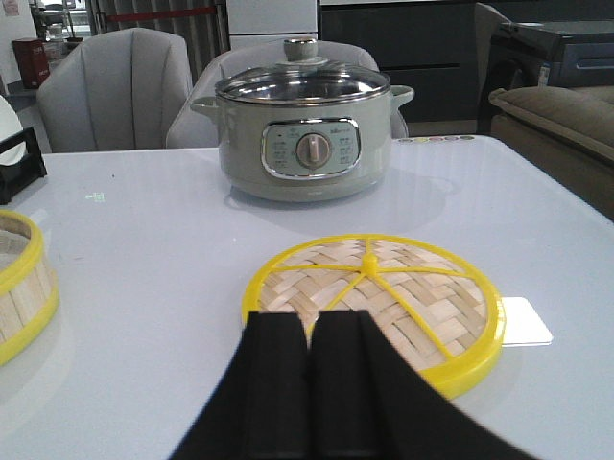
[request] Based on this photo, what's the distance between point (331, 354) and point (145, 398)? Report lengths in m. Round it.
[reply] 0.29
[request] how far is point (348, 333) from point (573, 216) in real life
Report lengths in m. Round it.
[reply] 0.57
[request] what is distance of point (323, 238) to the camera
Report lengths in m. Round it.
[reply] 0.50
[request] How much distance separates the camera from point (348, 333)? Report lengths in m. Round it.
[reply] 0.11
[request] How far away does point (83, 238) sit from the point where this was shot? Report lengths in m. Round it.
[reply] 0.57
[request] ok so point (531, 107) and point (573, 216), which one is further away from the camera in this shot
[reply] point (531, 107)
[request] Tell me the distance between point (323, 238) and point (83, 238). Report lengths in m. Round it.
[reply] 0.29
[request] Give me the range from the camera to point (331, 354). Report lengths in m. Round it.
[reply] 0.10
